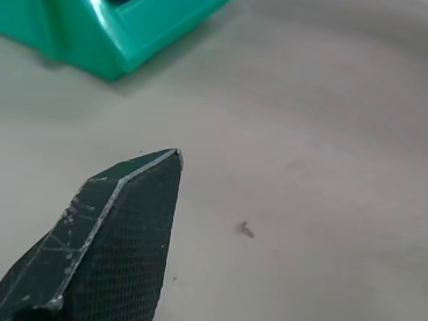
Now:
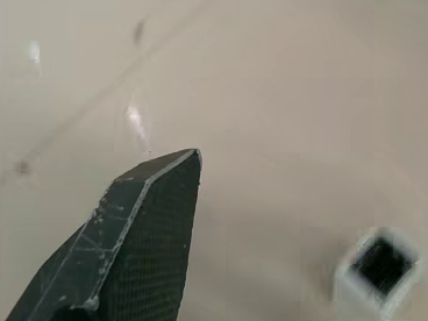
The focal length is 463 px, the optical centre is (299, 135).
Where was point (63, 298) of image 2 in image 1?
on the gripper
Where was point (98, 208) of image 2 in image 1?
on the gripper
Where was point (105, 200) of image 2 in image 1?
on the gripper
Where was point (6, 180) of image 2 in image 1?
out of view
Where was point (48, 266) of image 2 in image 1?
on the gripper
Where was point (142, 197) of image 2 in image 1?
on the gripper
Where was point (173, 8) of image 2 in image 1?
out of view
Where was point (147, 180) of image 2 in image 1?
on the gripper
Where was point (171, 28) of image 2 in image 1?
out of view
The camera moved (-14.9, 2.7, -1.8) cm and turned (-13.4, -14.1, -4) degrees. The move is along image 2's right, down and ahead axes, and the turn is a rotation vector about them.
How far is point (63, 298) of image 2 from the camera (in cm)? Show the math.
Match in image 1: it moves with the camera, so can't triangulate
Depth ≈ 5.8 cm
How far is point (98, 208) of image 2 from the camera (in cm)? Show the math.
Match in image 1: it moves with the camera, so can't triangulate
Depth ≈ 7.0 cm
